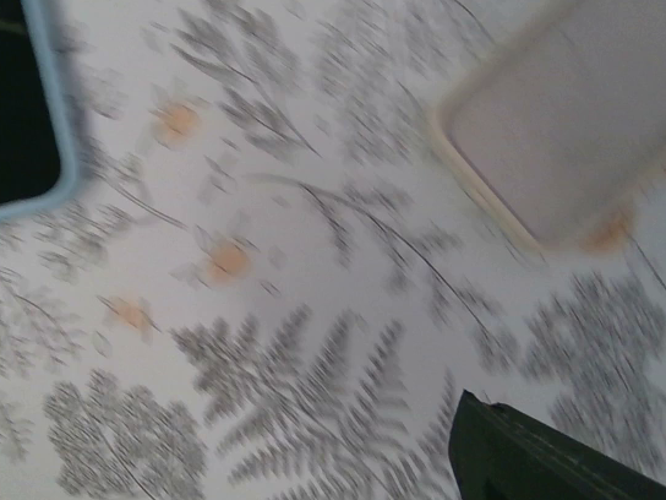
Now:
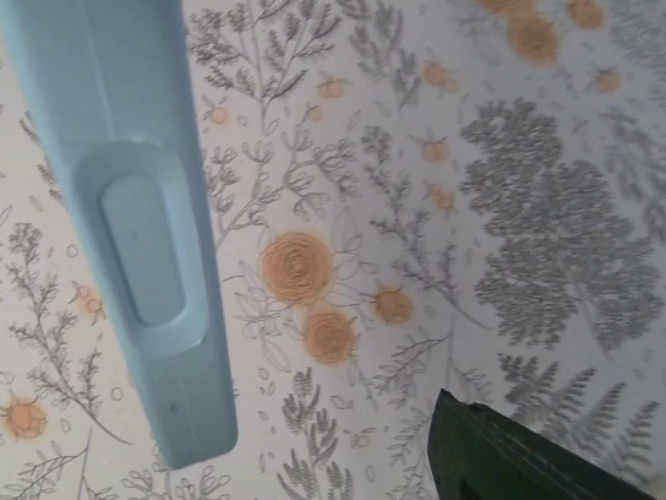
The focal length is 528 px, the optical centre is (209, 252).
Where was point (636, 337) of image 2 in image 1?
out of view
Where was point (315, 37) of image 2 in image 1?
out of view
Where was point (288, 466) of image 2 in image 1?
[185, 32]
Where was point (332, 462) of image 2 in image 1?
[240, 8]
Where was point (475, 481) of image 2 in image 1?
on the gripper
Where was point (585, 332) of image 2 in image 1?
out of view
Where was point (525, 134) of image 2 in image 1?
out of view
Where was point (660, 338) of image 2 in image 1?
out of view
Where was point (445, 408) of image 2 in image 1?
on the gripper
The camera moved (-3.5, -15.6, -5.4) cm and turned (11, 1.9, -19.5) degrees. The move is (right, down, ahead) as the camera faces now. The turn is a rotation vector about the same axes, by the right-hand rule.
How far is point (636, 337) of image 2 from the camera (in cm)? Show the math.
In image 1: out of view, so can't triangulate
Estimated depth ≈ 29.0 cm
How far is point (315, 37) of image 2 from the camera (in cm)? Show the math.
In image 1: out of view, so can't triangulate
Estimated depth ≈ 30.9 cm
